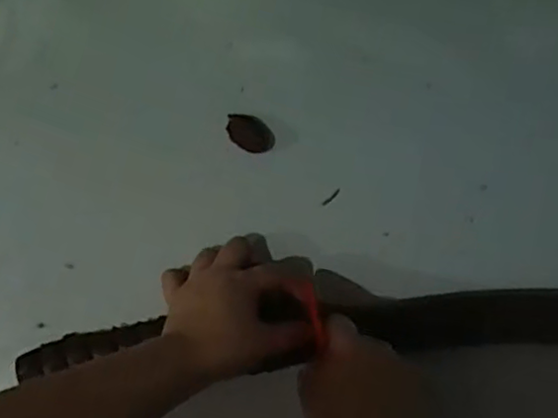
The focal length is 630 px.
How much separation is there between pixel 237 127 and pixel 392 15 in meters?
0.176

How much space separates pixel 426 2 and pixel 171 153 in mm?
275

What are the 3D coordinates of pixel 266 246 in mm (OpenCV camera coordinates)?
(-12, 34, 579)

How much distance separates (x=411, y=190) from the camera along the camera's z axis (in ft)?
1.940

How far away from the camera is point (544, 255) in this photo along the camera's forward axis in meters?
0.573

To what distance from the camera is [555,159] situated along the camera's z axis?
572 millimetres

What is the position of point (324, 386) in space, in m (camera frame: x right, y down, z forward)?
(0.032, 0.126, 0.457)

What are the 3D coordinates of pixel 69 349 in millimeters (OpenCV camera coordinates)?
(-184, 123, 550)

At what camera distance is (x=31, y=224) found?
0.583m

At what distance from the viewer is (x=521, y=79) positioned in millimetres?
574

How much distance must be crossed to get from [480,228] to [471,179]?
0.046 metres

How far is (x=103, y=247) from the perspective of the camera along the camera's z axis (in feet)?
1.901

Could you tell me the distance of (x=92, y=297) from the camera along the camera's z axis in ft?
1.868

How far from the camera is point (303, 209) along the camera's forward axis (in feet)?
1.930

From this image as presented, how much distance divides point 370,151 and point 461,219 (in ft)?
0.338

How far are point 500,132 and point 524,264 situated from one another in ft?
0.392

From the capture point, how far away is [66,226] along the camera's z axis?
0.582 meters

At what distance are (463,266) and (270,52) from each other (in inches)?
10.48
